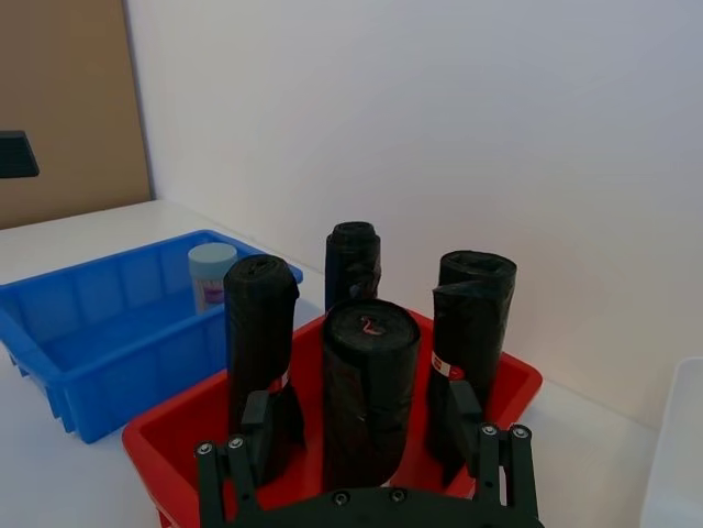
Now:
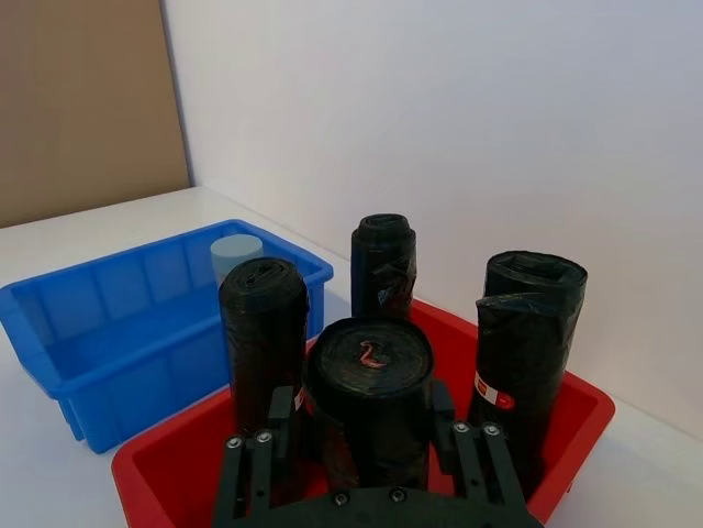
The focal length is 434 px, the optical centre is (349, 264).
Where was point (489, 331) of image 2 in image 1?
[442, 314]
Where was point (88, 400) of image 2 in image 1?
[84, 391]
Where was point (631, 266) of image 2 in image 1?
[554, 267]
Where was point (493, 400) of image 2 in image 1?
[447, 373]
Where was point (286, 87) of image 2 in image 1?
[254, 108]
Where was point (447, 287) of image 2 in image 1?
[403, 290]
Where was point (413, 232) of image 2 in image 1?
[378, 238]
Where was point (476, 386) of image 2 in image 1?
[432, 363]
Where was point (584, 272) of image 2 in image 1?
[514, 265]
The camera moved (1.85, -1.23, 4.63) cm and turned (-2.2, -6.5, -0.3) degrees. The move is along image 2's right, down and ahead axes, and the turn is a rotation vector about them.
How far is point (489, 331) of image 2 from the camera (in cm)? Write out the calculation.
Match in image 1: (442, 314)
Lens distortion: small
Corrected for the turn = (442, 314) rotated by (2.2, 6.5, 0.3) degrees = (494, 299)
Disparity in y = 299 - 331 = -32 px
Pixels from centre = 299 - 264 = 35 px
Depth = (focal length · move down - pixels from centre · move ahead) / disparity = (434 · (-1.23) - 35 · 4.63) / (-32) = (-533.82 - 162.05) / (-32) = -695.87 / (-32) = 21.7 cm
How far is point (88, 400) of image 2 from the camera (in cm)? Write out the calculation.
Match in image 1: (84, 391)
Lens distortion: small
Corrected for the turn = (84, 391) rotated by (2.2, 6.5, 0.3) degrees = (149, 365)
Disparity in x = 149 - 88 = 61 px
Pixels from centre = 149 - 349 = -200 px
Depth = (focal length · move right - pixels from centre · move ahead) / disparity = (434 · 1.85 - (-200) · 4.63) / 61 = (802.9 - (-926)) / 61 = 1728.9 / 61 = 28.3 cm
